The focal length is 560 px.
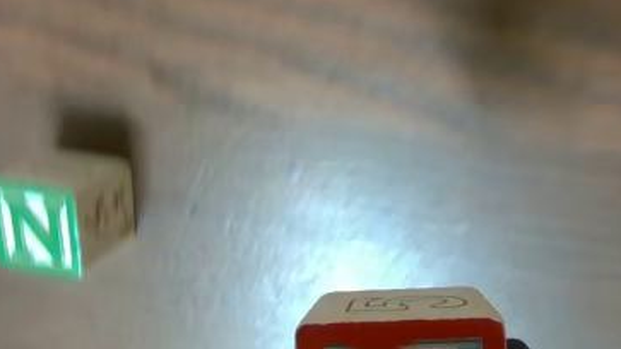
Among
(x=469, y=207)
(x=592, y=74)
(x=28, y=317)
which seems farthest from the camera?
(x=28, y=317)

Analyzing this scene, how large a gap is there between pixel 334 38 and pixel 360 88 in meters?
0.02

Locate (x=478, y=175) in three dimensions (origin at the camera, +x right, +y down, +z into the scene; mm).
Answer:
(53, 0, 170)

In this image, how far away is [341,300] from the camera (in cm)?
9.3

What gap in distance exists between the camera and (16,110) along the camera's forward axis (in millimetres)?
207

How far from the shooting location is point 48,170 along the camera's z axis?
7.36 inches

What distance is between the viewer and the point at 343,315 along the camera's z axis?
8.3 centimetres

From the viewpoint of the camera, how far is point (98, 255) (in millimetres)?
189

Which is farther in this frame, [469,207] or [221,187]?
[221,187]

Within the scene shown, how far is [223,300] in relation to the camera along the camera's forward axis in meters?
0.21

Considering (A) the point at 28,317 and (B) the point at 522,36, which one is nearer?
(B) the point at 522,36

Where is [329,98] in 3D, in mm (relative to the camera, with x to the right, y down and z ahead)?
(7, -24, 175)

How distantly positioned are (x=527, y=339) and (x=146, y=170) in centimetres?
14.4

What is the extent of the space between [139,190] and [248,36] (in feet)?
0.23

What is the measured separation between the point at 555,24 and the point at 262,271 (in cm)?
12.6

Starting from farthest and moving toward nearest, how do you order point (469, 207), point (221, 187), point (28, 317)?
point (28, 317)
point (221, 187)
point (469, 207)

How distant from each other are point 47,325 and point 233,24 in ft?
0.48

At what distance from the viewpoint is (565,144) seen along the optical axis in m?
0.16

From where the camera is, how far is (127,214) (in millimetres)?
203

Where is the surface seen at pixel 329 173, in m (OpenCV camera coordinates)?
(0.007, 0.000, 0.183)

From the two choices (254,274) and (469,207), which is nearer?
(469,207)

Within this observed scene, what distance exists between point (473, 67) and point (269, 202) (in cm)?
8.0

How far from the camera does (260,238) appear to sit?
19.7 centimetres
